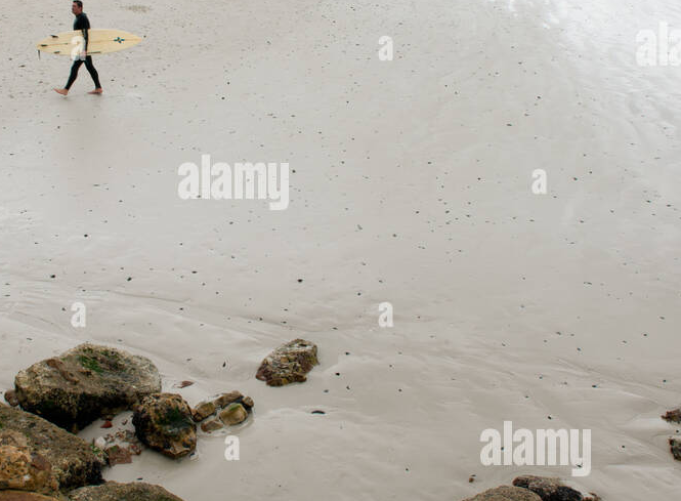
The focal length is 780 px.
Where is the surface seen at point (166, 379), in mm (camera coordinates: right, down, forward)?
(-1387, 1025, 6070)

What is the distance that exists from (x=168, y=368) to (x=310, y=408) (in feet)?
4.00

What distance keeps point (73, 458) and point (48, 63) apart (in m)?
10.4

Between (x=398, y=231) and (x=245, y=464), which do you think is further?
(x=398, y=231)

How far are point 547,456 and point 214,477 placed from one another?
236 cm

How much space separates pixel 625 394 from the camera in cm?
648

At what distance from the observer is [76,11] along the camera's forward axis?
38.1ft

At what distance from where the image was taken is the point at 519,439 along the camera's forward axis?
5.87 metres

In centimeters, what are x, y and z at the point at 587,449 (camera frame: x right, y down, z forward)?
(173, 142, 589)

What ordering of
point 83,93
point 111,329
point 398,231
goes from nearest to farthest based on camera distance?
point 111,329, point 398,231, point 83,93

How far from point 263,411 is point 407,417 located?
107 cm

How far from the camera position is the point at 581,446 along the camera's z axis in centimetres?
591

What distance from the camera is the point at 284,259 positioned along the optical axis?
25.7 ft

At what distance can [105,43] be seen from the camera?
47.3 feet

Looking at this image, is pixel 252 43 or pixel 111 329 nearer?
pixel 111 329

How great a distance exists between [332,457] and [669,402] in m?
2.75

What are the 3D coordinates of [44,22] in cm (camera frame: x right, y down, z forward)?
(-623, -482, 1561)

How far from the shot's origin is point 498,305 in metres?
7.44

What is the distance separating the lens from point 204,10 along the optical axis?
57.0ft

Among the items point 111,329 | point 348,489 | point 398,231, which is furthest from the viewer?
point 398,231

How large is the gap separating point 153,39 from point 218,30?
1.51 m

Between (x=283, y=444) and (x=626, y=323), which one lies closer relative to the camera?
(x=283, y=444)

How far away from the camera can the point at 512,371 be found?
261 inches
